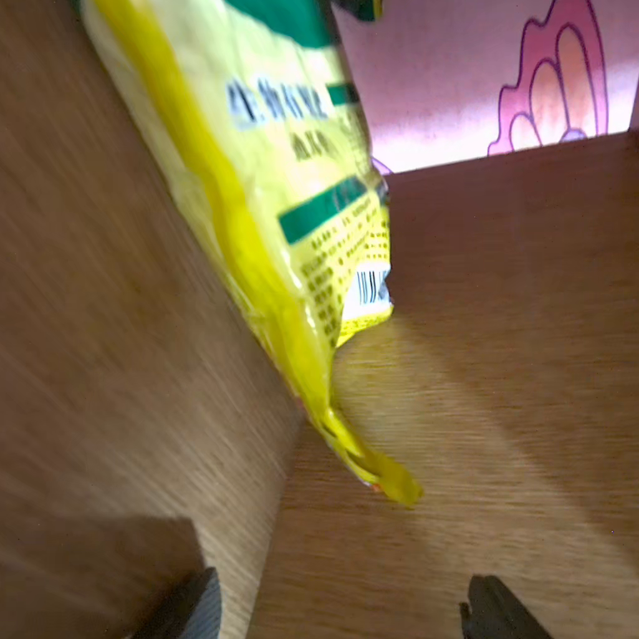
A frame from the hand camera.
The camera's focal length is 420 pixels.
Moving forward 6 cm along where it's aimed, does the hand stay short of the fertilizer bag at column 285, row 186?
no
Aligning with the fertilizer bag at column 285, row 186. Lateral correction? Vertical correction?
left 1.2 cm, then up 7.9 cm
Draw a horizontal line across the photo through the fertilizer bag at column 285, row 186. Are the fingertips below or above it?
below
